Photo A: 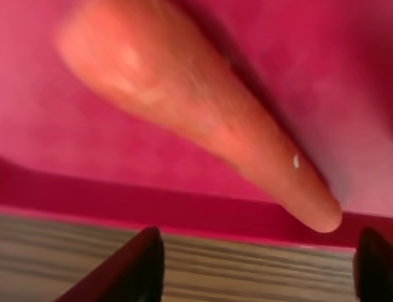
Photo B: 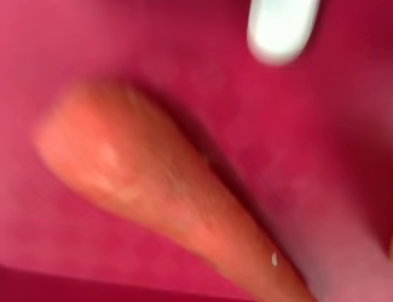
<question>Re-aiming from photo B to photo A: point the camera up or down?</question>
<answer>down</answer>
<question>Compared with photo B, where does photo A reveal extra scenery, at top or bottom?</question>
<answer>bottom</answer>
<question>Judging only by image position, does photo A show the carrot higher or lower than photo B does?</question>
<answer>higher</answer>
